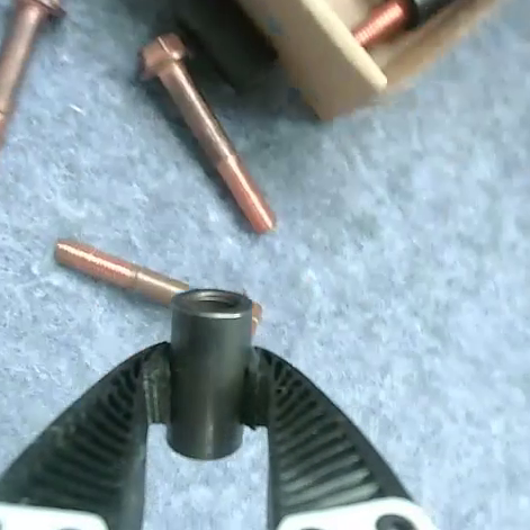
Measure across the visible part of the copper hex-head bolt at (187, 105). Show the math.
Actual size ≈ 6.7 cm
Opposite edges: (153, 40), (250, 223)
Apparent size = √((250 − 153)² + (223 − 40)²) = 207 px
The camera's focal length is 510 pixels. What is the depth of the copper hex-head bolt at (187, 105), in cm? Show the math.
Distance = focal length × actual size / apparent size = 510 × 6.7 / 207 = 16.5 cm
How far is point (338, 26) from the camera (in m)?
0.131
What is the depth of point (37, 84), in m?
0.173
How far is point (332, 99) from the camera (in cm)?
16.1
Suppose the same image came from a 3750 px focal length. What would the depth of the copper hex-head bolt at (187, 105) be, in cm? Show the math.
Distance = focal length × actual size / apparent size = 3750 × 6.7 / 207 = 121.4 cm
